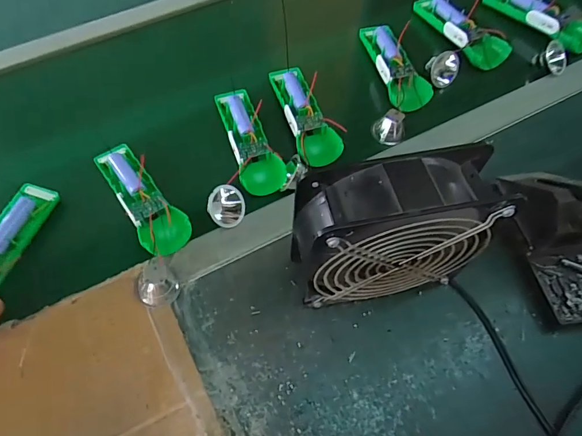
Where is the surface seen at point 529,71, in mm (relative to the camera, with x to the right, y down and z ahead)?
(275, -170, 500)

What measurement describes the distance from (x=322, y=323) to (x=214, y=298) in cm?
10.4

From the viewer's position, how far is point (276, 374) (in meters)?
0.356

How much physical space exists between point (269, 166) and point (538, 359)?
304 millimetres

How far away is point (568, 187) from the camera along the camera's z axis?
364mm

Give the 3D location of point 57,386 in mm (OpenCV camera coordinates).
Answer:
(-201, 145, 335)

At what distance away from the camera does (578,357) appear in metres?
0.361

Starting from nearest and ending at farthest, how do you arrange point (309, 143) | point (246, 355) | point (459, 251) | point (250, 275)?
point (459, 251) < point (246, 355) < point (250, 275) < point (309, 143)

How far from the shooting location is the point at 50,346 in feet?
1.150

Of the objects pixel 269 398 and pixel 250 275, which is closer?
pixel 269 398

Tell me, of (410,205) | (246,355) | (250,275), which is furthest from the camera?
(250,275)

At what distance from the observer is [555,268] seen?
1.303 feet

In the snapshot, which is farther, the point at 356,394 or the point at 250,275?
the point at 250,275

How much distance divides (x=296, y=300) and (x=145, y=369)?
0.149 meters

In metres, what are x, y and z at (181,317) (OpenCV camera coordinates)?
(-0.102, 0.093, 0.371)

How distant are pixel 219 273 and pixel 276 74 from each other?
26.7 centimetres

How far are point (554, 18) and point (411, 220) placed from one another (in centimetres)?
39.2

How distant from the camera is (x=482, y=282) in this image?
1.297ft

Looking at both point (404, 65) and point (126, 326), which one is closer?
point (126, 326)

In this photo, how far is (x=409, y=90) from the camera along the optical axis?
48.6 centimetres

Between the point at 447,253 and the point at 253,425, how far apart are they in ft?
0.684

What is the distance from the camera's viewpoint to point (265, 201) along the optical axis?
1.441 ft

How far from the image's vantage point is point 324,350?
0.368 metres
